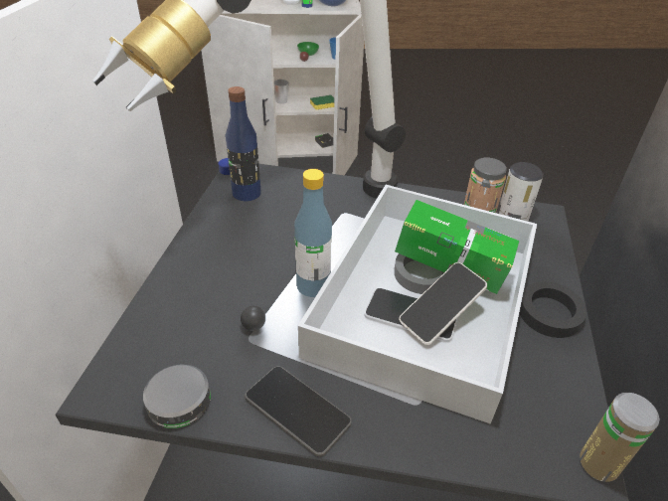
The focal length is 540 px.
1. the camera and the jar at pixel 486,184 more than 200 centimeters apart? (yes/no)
no
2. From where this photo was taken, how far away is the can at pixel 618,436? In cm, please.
roughly 62.1 centimeters
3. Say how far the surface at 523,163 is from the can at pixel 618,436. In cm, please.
roughly 58.7 centimeters
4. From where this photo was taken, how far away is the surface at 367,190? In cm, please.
roughly 115.3 centimeters
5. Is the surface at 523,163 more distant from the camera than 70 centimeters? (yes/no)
yes
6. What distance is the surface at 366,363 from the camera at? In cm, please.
roughly 77.3 centimeters
